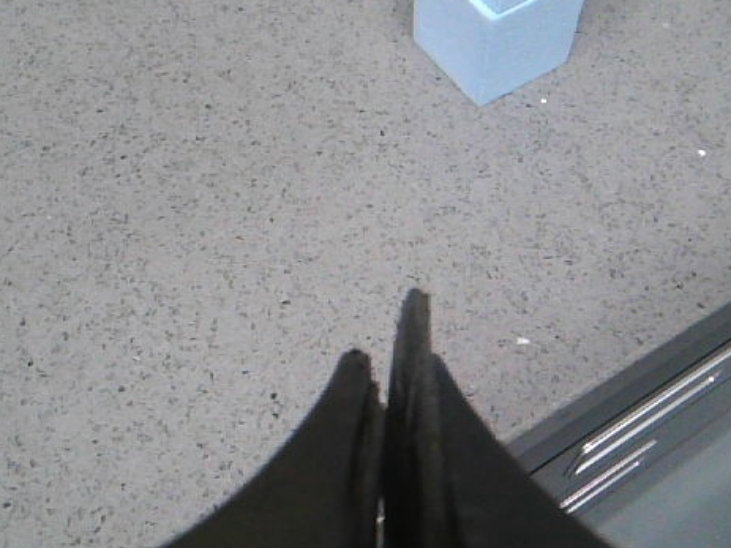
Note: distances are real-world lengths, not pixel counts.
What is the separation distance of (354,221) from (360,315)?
0.156 ft

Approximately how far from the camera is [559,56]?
15.39 inches

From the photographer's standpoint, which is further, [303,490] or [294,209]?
[294,209]

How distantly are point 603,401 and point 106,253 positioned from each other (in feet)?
0.749

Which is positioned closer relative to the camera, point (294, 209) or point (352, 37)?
point (294, 209)

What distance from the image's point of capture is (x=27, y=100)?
15.62 inches

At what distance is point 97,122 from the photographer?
389 mm

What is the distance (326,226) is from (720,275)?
0.578ft

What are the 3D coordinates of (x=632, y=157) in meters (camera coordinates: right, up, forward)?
(0.129, 0.057, 0.368)

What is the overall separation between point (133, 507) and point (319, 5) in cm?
27.6

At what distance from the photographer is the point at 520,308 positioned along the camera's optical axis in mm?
331

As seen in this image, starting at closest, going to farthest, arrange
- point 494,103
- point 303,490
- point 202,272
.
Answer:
point 303,490, point 202,272, point 494,103

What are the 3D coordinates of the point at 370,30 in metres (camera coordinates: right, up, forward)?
(0.003, 0.132, 0.415)

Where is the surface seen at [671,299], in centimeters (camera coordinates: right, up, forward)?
(13.2, -1.1, 33.0)

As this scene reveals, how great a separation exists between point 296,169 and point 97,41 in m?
0.141

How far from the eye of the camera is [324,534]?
2.77 inches

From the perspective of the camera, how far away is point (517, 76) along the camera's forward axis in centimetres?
38.1

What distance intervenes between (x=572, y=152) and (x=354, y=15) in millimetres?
145

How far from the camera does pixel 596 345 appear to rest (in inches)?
12.64

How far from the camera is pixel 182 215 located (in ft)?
1.181

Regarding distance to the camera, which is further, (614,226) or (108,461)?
(614,226)

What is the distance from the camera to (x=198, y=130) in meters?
0.385

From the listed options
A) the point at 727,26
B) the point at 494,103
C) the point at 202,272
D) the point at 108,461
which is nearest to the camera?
the point at 108,461
